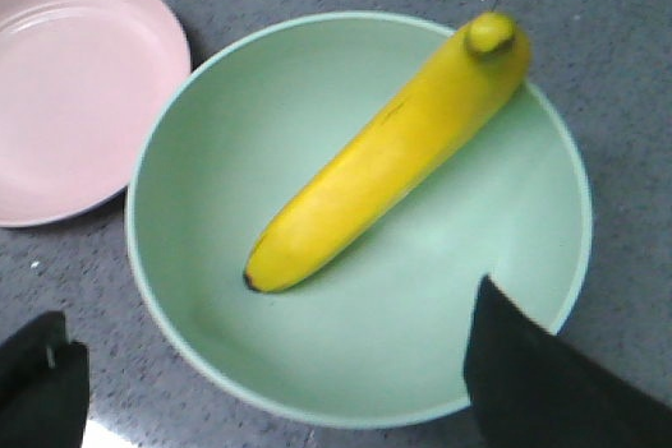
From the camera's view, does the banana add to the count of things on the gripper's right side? Yes.
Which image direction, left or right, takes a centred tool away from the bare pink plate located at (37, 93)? Right.
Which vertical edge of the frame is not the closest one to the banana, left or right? Left.
